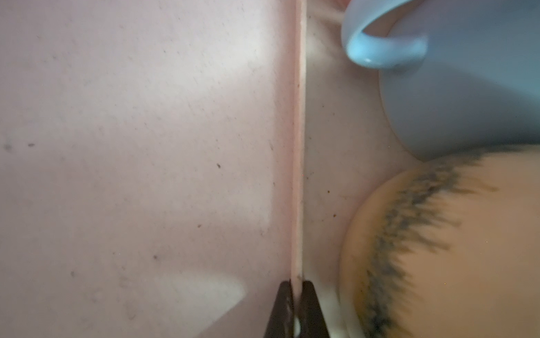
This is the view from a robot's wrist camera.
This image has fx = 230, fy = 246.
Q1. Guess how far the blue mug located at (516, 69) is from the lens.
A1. approximately 53mm

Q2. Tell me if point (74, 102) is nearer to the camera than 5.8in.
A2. yes

